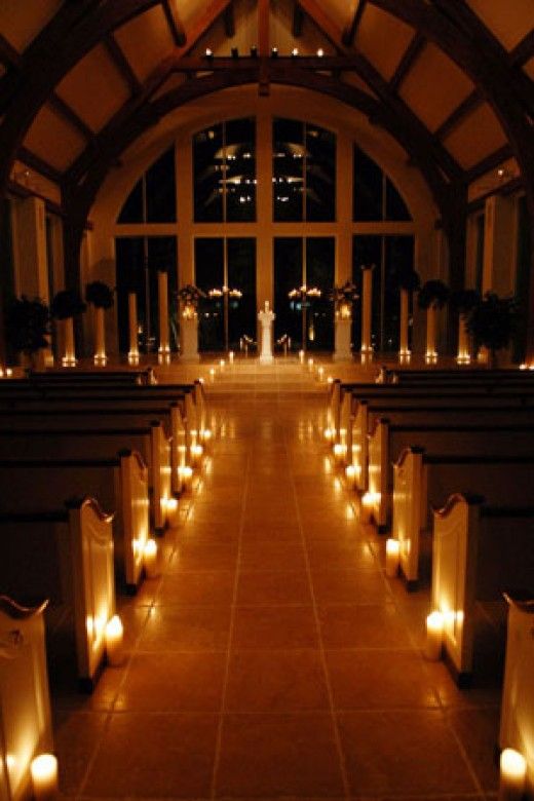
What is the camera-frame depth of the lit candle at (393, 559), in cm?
409.4
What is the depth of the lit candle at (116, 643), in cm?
310.4
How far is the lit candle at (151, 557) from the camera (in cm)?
414.1
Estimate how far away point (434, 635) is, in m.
3.11
